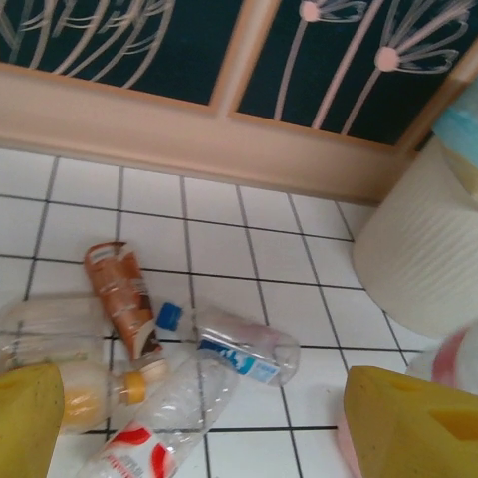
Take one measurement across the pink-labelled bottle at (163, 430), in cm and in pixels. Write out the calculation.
Physical size ≈ 6.3 cm
Edges: (140, 408), (188, 455)
Size in pixels = √((188 - 140)² + (455 - 408)²) = 67 px
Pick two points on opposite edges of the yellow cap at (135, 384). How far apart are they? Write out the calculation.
Physical size ≈ 2.8 cm
Edges: (135, 372), (135, 403)
Size in pixels = 403 - 372 = 31 px
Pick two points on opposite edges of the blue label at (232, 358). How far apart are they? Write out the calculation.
Physical size ≈ 8.9 cm
Edges: (199, 344), (273, 376)
Size in pixels = √((273 - 199)² + (376 - 344)²) = 81 px
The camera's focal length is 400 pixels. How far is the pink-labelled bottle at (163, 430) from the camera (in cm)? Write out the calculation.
Distance from the camera = focal length × physical size / size in pixels = 400 × 6.3 / 67 = 37.6 cm
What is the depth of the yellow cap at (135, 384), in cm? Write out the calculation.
Distance from the camera = focal length × physical size / size in pixels = 400 × 2.8 / 31 = 36.1 cm
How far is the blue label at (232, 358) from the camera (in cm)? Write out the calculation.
Distance from the camera = focal length × physical size / size in pixels = 400 × 8.9 / 81 = 44.0 cm
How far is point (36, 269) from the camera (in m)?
0.47
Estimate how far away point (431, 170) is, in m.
0.48
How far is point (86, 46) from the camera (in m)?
0.53
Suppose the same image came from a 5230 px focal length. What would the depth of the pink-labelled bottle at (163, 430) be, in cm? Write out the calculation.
Distance from the camera = focal length × physical size / size in pixels = 5230 × 6.3 / 67 = 491.8 cm
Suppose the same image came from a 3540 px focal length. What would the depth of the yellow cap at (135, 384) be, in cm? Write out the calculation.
Distance from the camera = focal length × physical size / size in pixels = 3540 × 2.8 / 31 = 319.7 cm
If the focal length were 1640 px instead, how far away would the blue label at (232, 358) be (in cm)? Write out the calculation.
Distance from the camera = focal length × physical size / size in pixels = 1640 × 8.9 / 81 = 180.2 cm
